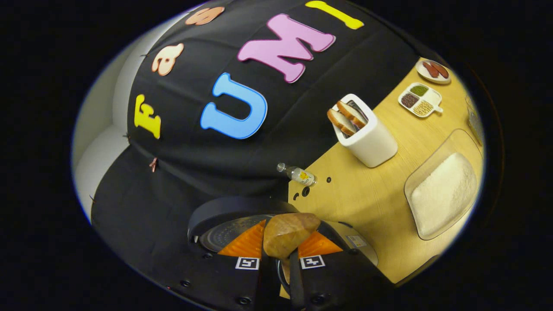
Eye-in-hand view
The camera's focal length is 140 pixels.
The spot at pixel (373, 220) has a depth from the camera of 276 mm.
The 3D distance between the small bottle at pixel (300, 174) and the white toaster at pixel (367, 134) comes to 358 mm.
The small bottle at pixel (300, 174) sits 574 mm from the camera.
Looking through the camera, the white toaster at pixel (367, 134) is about 264 mm away.
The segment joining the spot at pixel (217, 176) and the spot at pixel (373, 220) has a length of 784 mm.
